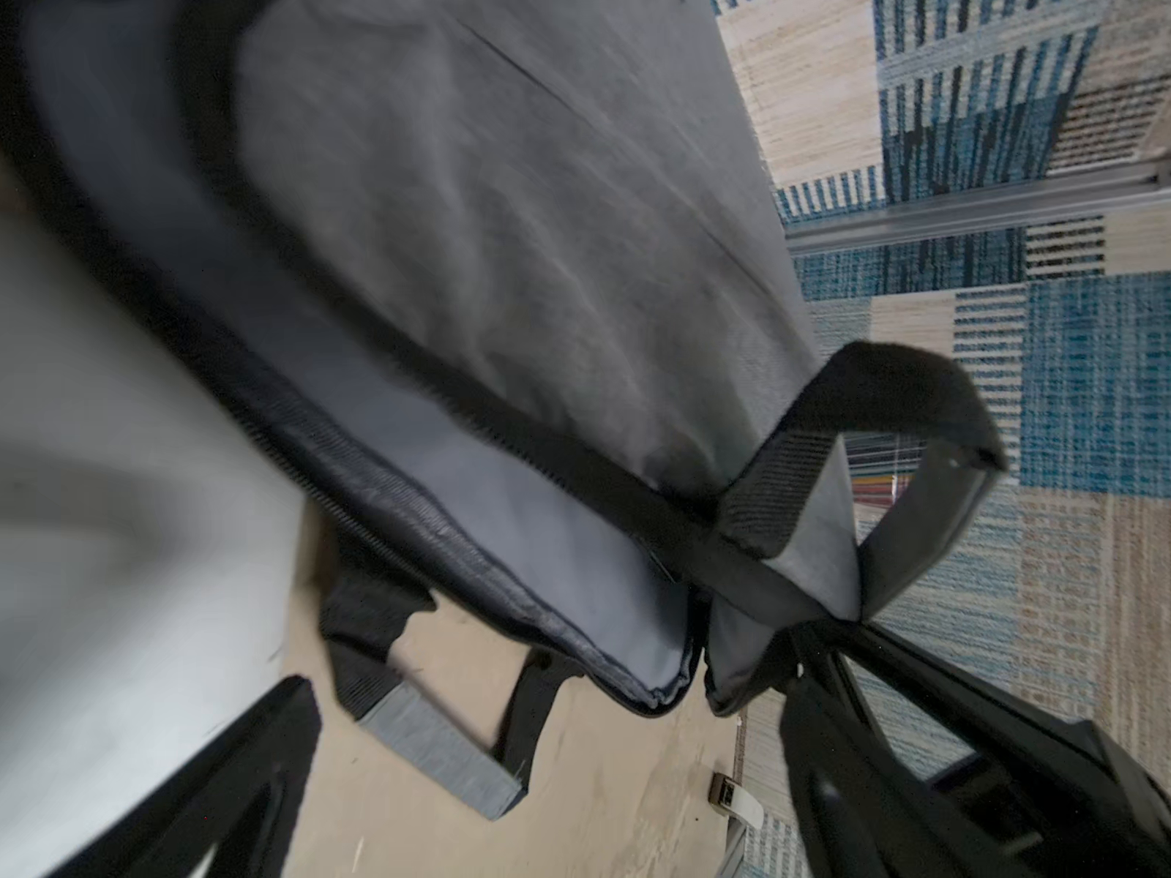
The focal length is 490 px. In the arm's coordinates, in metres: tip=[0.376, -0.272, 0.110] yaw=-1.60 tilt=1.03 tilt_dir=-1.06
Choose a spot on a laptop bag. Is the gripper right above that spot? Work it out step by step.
Laptop bag: at (519, 192)
Going straight down, the gripper lands at: (314, 607)
Gap right in the image ≈ 0.009 m
Gap up in the image ≈ 0.099 m
Image right, in the arm's axes = (cos(yaw), sin(yaw)) = (cos(-1.60), sin(-1.60)) = (-0.029, -1.000)
Image up, in the arm's axes = (-sin(yaw), cos(yaw)) = (1.000, -0.029)
Move = gap right × image right + gap up × image up = 0.009 × (-0.029, -1.000) + 0.099 × (1.000, -0.029) = (0.099, -0.012) m
Target = tip + move = (0.376, -0.272) + (0.099, -0.012) = (0.475, -0.284) m
Length of the move = √(0.099² + (-0.012)²) = 0.100 m
Lined up (within 0.02 m)? 0.100 ≥ 0.02, so no
